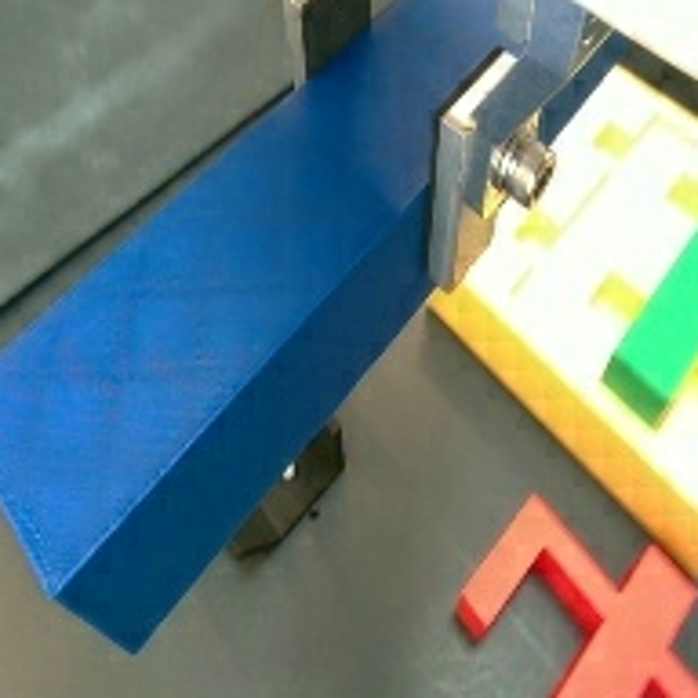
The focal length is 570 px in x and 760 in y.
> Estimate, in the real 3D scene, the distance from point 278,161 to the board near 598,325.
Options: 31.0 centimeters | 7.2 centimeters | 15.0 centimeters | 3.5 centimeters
31.0 centimeters
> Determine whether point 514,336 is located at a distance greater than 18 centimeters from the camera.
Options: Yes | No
Yes
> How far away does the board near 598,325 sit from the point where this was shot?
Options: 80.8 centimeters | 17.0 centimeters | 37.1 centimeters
37.1 centimeters
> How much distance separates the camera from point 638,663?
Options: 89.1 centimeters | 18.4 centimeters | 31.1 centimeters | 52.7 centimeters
31.1 centimeters
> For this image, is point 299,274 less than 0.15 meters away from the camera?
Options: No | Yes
Yes
